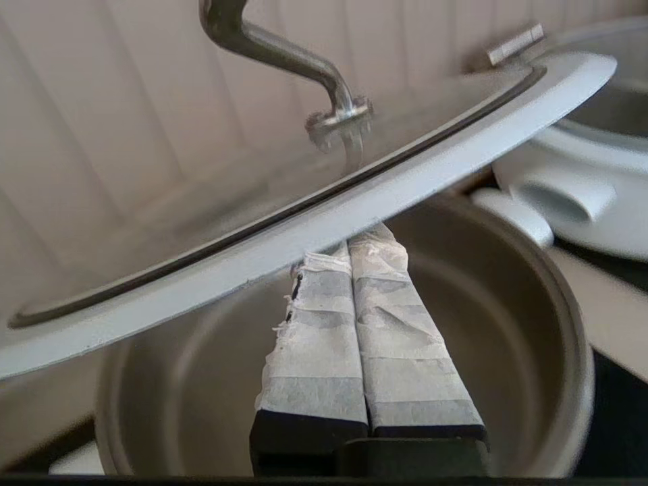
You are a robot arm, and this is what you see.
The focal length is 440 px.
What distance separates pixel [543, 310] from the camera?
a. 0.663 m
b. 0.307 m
b
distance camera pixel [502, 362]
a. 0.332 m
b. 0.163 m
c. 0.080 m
a
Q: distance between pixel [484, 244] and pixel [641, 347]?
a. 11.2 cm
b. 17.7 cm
b
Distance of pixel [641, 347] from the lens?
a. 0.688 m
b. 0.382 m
b
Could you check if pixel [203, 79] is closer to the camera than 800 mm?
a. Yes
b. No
a
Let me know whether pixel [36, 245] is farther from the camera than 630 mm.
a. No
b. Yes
a
